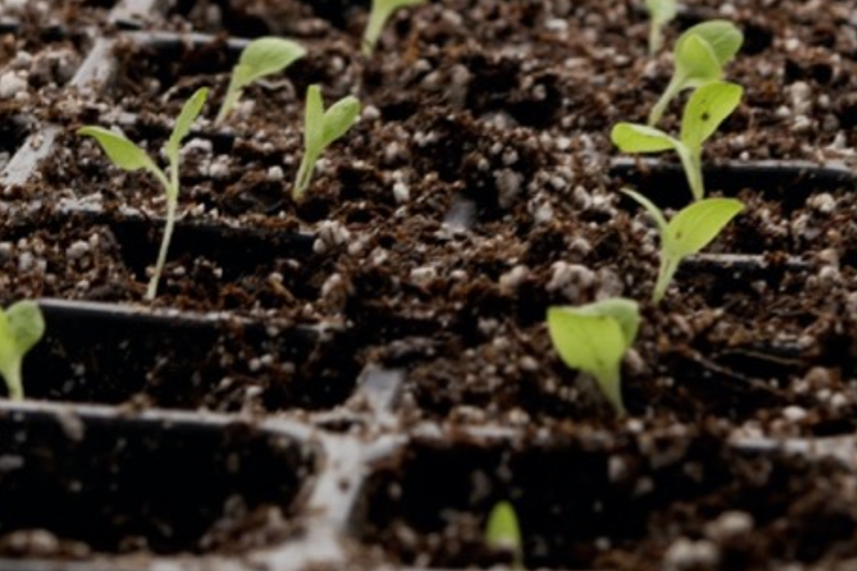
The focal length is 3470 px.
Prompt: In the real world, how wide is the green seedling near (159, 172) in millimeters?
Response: 11 mm.

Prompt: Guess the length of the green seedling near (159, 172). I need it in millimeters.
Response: 22 mm.

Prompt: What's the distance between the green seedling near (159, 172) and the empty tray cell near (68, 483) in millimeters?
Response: 47 mm.

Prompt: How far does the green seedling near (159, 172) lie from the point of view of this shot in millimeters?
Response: 373 mm.

